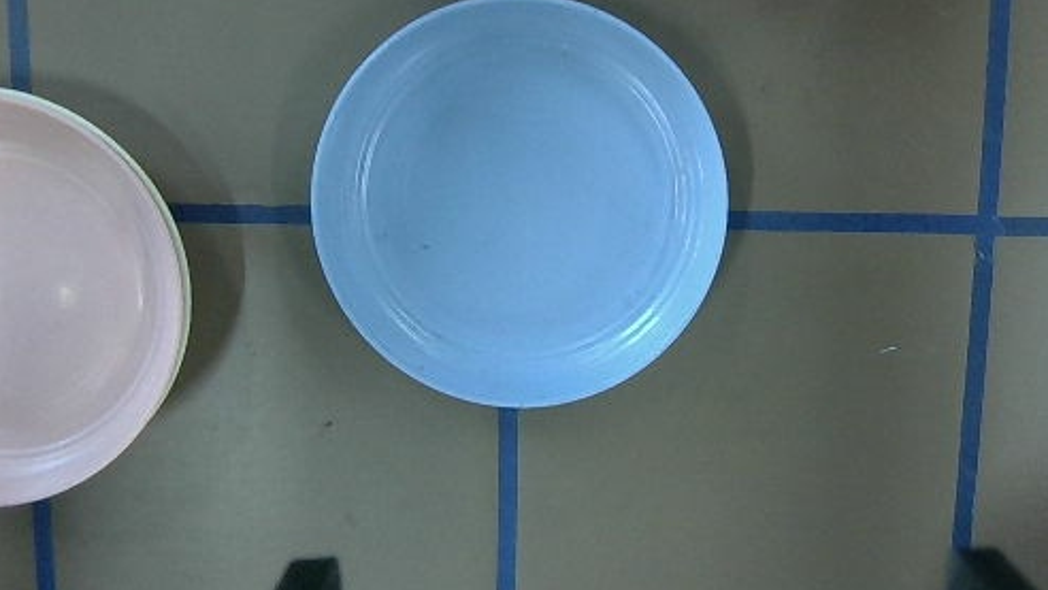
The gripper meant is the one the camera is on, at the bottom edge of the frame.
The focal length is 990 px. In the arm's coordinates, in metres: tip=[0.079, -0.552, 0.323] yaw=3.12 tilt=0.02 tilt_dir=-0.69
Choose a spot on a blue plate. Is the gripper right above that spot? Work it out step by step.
Blue plate: at (520, 192)
Spot straight below the gripper: (601, 267)
Offset right in the picture ~ -0.039 m
Offset up in the picture ~ 0.038 m
Picture right, in the arm's axes = (cos(yaw), sin(yaw)) = (cos(3.12), sin(3.12)) = (-1.000, 0.022)
Picture up, in the arm's axes = (-sin(yaw), cos(yaw)) = (-0.022, -1.000)
Move = offset right * picture right + offset up * picture up = -0.039 * (-1.000, 0.022) + 0.038 * (-0.022, -1.000) = (0.038, -0.039) m
New position = tip + move = (0.079, -0.552) + (0.038, -0.039) = (0.117, -0.591) m
Distance to move = sqrt(0.038**2 + (-0.039)**2) = 0.054 m
Lined up (within 0.02 m)? 0.054 >= 0.02, so no
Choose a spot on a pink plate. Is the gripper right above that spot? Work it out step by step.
Pink plate: at (33, 263)
Spot straight below the gripper: (601, 267)
Offset right in the picture ~ -0.288 m
Offset up in the picture ~ 0.009 m
Picture right, in the arm's axes = (cos(yaw), sin(yaw)) = (cos(3.12), sin(3.12)) = (-1.000, 0.022)
Picture up, in the arm's axes = (-sin(yaw), cos(yaw)) = (-0.022, -1.000)
Move = offset right * picture right + offset up * picture up = -0.288 * (-1.000, 0.022) + 0.009 * (-0.022, -1.000) = (0.288, -0.015) m
New position = tip + move = (0.079, -0.552) + (0.288, -0.015) = (0.367, -0.567) m
Distance to move = sqrt(0.288**2 + (-0.015)**2) = 0.288 m
Lined up (within 0.02 m)? 0.288 >= 0.02, so no
